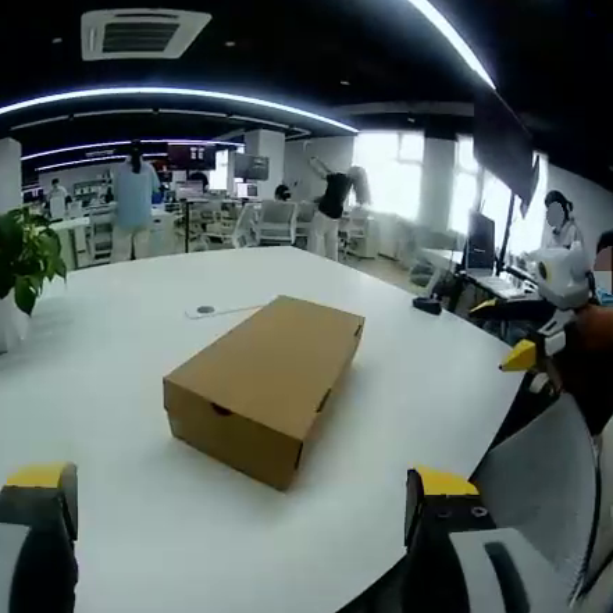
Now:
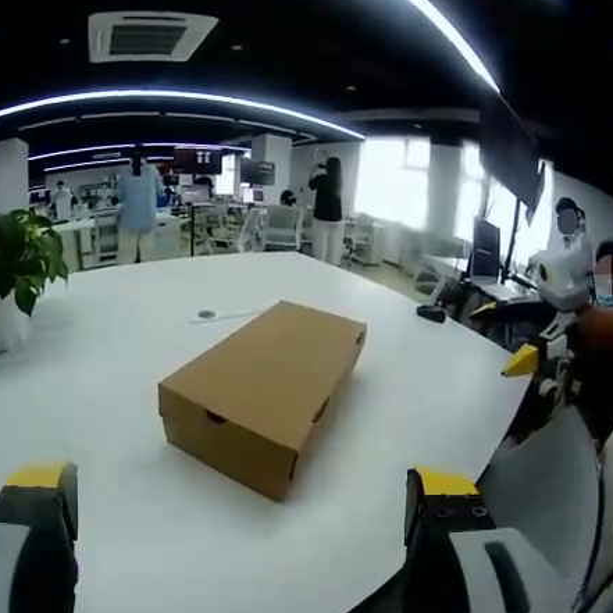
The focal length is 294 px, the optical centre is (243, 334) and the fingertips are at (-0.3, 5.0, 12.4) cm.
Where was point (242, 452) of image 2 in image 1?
[248, 444]
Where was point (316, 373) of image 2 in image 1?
[317, 365]
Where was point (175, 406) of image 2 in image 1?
[180, 400]
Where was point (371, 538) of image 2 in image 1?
[371, 529]
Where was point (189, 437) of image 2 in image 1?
[194, 430]
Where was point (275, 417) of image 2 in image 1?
[280, 408]
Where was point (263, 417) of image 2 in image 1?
[268, 409]
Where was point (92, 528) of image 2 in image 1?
[94, 526]
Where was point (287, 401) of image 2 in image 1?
[291, 392]
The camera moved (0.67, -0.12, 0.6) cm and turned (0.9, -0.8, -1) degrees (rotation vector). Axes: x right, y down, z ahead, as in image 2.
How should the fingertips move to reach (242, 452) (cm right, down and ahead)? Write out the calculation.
Match in image 1: (248, 444)
Lens distortion: small
Corrected for the turn = (248, 444) rotated by (-0.9, 0.8, 1) degrees = (250, 449)
Parallax in x = 250 - 242 = 8 px, too small to triangulate
Depth by eye ≈ 25.9 cm
Right of the camera ≈ 0.0 cm
Down from the camera ≈ 11.1 cm
Offset = (right, down, depth) - fingertips = (0.0, 11.1, 25.9) - (-0.3, 5.0, 12.4) = (0.3, 6.1, 13.5) cm
Between the fingers? no
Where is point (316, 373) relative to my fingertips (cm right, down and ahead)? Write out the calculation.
Match in image 1: (317, 365)
Lens distortion: small
Corrected for the turn = (317, 365) rotated by (-0.9, 0.8, 1) degrees = (321, 371)
Parallax in x = 321 - 316 = 5 px, too small to triangulate
Depth by eye ≈ 32.3 cm
Right of the camera ≈ 8.3 cm
Down from the camera ≈ 4.4 cm
Offset = (right, down, depth) - fingertips = (8.3, 4.4, 32.3) - (-0.3, 5.0, 12.4) = (8.6, -0.6, 19.9) cm
Between the fingers? no
